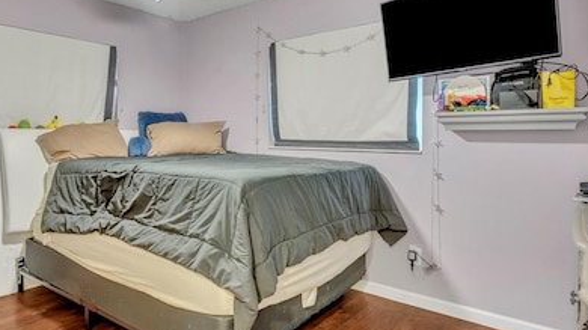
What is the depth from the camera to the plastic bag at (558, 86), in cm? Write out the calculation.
Opposite edges: (558, 69), (558, 109)
Physical size parallel to the image plane ~ 21.6 cm
Size in pixels = 109 - 69 = 40 px
Focal length ~ 400 px
Distance = focal length * physical size / size in pixels = 400 * 21.6 / 40 = 216.0 cm
